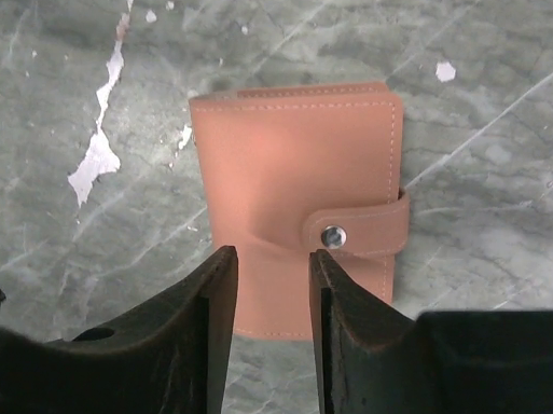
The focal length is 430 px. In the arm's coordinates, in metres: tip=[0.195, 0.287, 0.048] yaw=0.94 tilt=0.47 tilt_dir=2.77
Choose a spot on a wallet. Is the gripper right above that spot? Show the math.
Wallet: pixel (301, 162)
Going straight down, the gripper lands at: (287, 228)
Offset right in the picture ~ 0.004 m
Offset up in the picture ~ 0.028 m
Picture right, in the arm's axes = (cos(yaw), sin(yaw)) = (cos(0.94), sin(0.94)) = (0.590, 0.808)
Picture up, in the arm's axes = (-sin(yaw), cos(yaw)) = (-0.808, 0.590)
Move = offset right * picture right + offset up * picture up = 0.004 * (0.590, 0.808) + 0.028 * (-0.808, 0.590) = (-0.020, 0.020) m
New position = tip + move = (0.195, 0.287) + (-0.020, 0.020) = (0.175, 0.307) m
Length of the move = sqrt((-0.020)**2 + 0.020**2) = 0.028 m
Lined up (within 0.02 m)? 0.028 >= 0.02, so no
